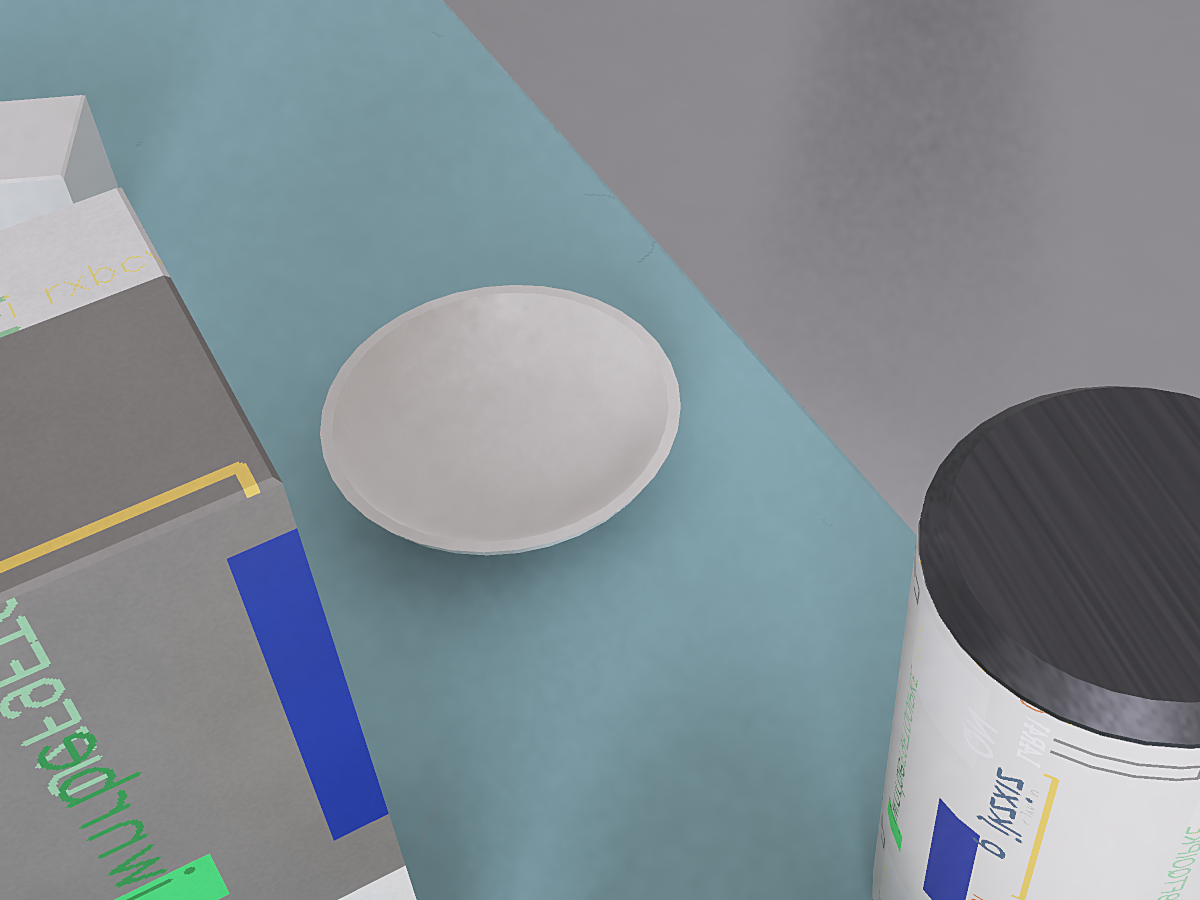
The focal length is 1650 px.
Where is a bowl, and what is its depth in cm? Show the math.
Position in the image: (500, 419)
Endpoints: (321, 438), (679, 402)
Apparent size = sqrt((679 - 321)**2 + (438 - 402)**2) = 360 px
True size ~ 8.8 cm
Depth = focal length * true size / apparent size = 1650 * 8.8 / 360 = 40.3 cm
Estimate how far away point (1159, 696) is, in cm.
22.2
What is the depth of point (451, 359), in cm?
43.3
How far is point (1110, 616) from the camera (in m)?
0.231
